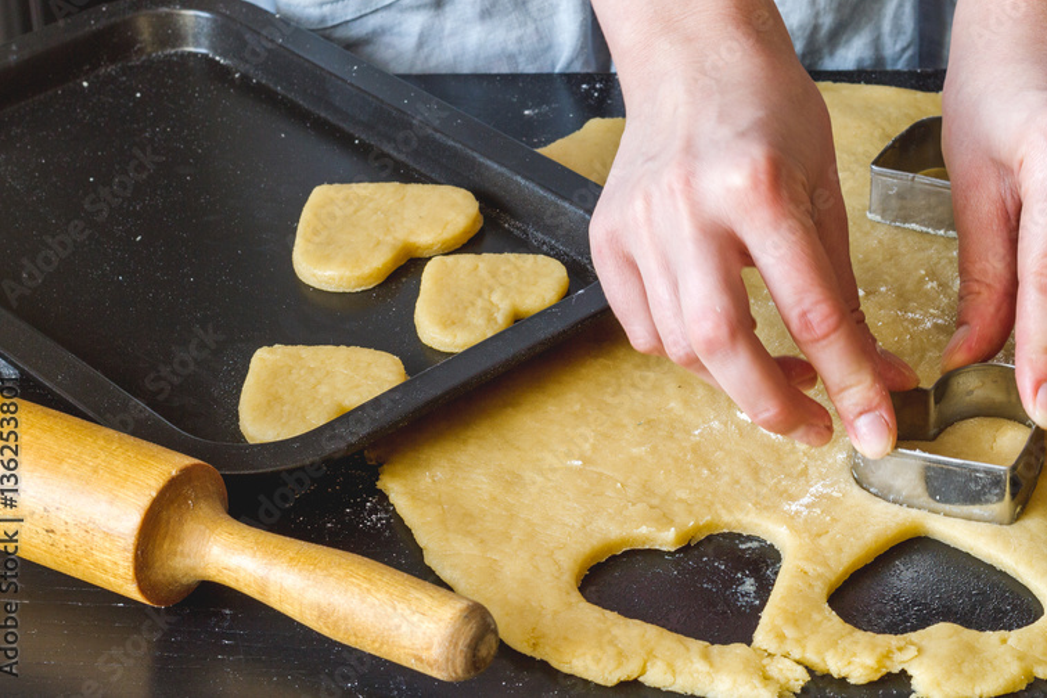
Distance of the heart-shaped cutter held in hand at (956,471) from the lens (mm)?
Answer:
Roughly 551 mm.
Estimate the distance from the camera to the point at (117,546). Use mm.
Answer:
Roughly 512 mm.
Between the point at (117,546) and the raw dough heart at (378,230), how far is it (mm)?
Answer:
Roughly 184 mm.
What's the distance from my viewpoint to the raw dough heart at (378,230) (mm)?
Answer:
Roughly 668 mm.
depth of the point at (769,115)
Use mm.
Answer:
Roughly 540 mm.
Along the viewing direction, how far away is the point at (421,488) (mm)?
Answer:
Roughly 578 mm.
Tell me the distance between the camera and the point at (650,261). Use mm.
Answer:
Roughly 536 mm.
